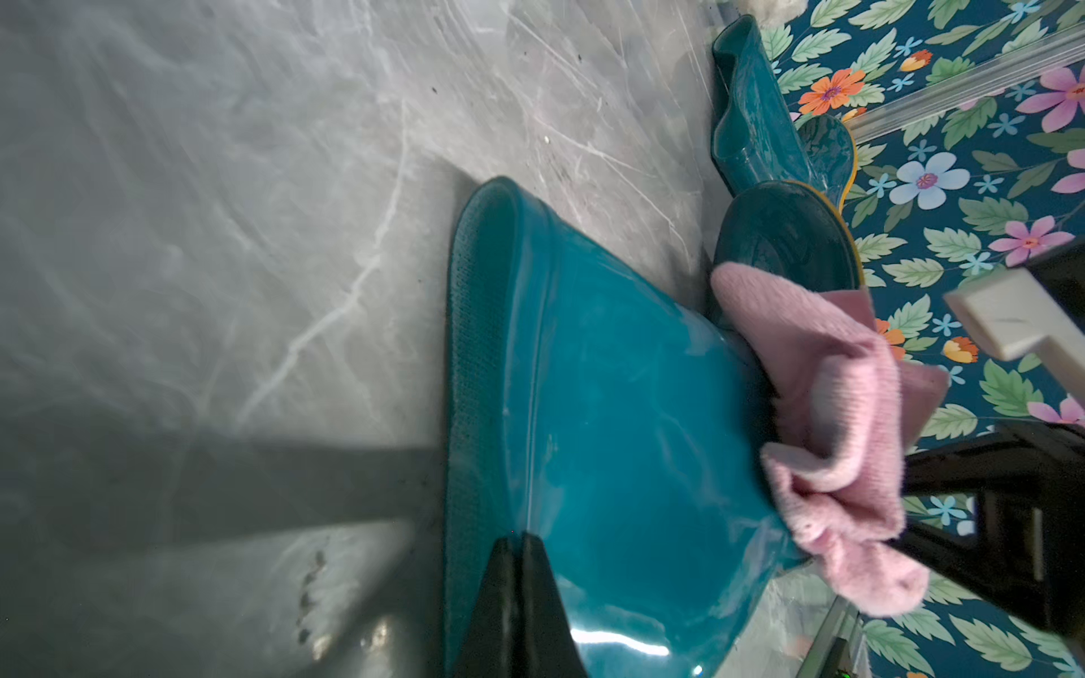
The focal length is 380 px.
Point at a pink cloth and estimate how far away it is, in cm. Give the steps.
Location: (856, 403)
Endpoints: (819, 294), (909, 609)
Size in pixels = √((909 − 819)² + (609 − 294)²) = 328 px
Real size ≈ 16.2 cm
Distance = focal length × real size ÷ size in pixels = 380 × 16.2 ÷ 328 = 18.8 cm
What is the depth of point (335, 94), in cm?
10.1
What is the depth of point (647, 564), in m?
0.130
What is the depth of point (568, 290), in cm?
12.7
